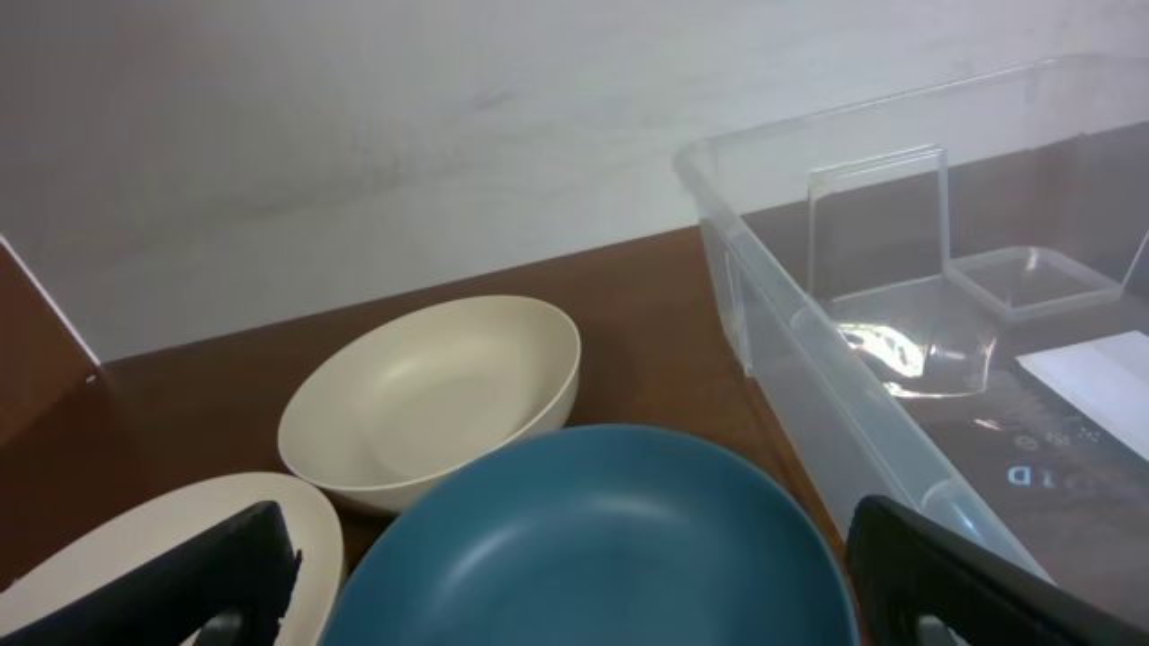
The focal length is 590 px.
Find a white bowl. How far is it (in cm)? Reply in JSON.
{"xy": [453, 383], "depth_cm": 45.1}
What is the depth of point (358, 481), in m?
0.37
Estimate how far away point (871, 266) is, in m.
0.43
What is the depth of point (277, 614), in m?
0.09
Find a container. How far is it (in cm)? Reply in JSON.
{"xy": [923, 216], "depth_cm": 41.3}
